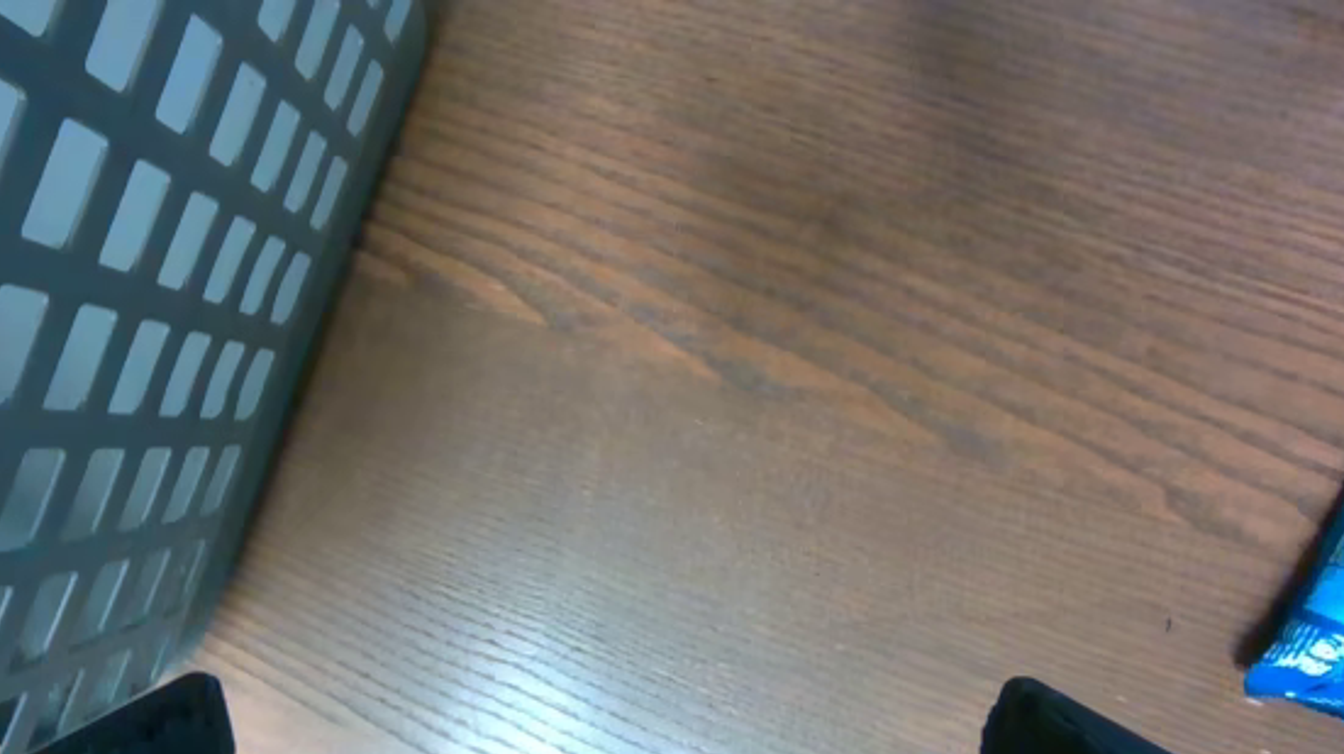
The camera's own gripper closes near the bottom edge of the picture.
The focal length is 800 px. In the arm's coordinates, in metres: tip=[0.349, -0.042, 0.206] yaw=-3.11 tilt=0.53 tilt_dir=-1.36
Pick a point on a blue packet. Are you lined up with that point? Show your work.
Blue packet: at (1313, 669)
Where the gripper would land: (653, 563)
Gap right in the image ≈ 0.224 m
Gap up in the image ≈ -0.029 m
Image right, in the arm's axes = (cos(yaw), sin(yaw)) = (cos(-3.11), sin(-3.11)) = (-1.000, -0.032)
Image up, in the arm's axes = (-sin(yaw), cos(yaw)) = (0.032, -1.000)
Move = gap right × image right + gap up × image up = 0.224 × (-1.000, -0.032) + (-0.029) × (0.032, -1.000) = (-0.225, 0.022) m
Target = tip + move = (0.349, -0.042) + (-0.225, 0.022) = (0.124, -0.020) m
Distance to move = √((-0.225)² + 0.022²) = 0.226 m
Lined up (within 0.02 m)? 0.226 ≥ 0.02, so no
